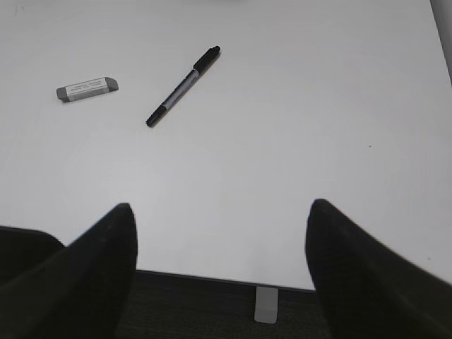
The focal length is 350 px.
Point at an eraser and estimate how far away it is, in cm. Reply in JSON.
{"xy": [86, 89], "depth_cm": 38.8}
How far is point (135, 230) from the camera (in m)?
0.12
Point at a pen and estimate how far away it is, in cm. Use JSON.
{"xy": [182, 87], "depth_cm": 39.8}
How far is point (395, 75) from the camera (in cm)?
43.2
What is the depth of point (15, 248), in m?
0.32
